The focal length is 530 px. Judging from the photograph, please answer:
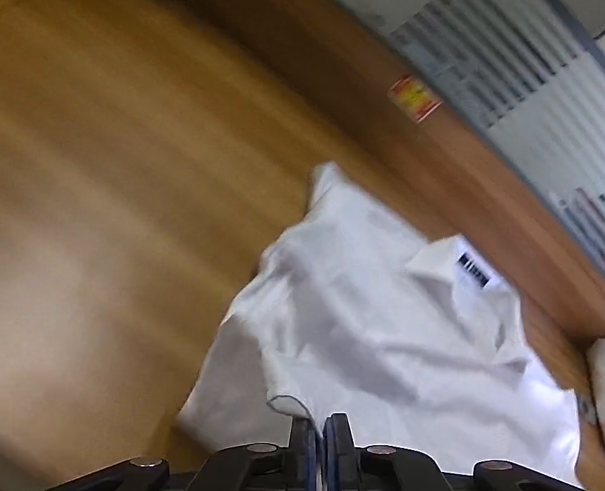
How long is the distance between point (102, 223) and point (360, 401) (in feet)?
0.75

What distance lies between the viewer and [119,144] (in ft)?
1.31

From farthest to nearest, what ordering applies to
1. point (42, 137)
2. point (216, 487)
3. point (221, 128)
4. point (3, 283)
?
point (221, 128), point (42, 137), point (3, 283), point (216, 487)

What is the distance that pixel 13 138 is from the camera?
0.33 metres

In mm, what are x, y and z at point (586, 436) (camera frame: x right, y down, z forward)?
(413, 274, 652)

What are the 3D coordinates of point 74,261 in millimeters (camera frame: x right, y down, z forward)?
(-144, 8, 312)

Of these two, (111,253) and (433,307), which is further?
(433,307)

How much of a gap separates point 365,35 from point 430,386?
420 mm

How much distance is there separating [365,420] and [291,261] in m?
0.13

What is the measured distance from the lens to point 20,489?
21.5 centimetres

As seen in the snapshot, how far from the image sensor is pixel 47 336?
272mm

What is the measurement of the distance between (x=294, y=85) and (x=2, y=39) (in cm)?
38.0

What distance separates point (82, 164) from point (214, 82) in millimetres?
225

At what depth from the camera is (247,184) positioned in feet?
1.57

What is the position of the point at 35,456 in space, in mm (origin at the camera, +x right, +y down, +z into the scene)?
(-139, 106, 231)

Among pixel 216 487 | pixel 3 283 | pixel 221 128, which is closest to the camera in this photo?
pixel 216 487

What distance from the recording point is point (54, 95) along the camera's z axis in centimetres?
37.9

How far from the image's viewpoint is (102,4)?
1.631 ft

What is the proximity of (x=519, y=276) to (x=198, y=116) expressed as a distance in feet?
1.79

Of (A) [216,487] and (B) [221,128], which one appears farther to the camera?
(B) [221,128]

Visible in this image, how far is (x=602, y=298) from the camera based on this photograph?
2.510ft

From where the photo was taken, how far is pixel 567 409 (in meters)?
0.61
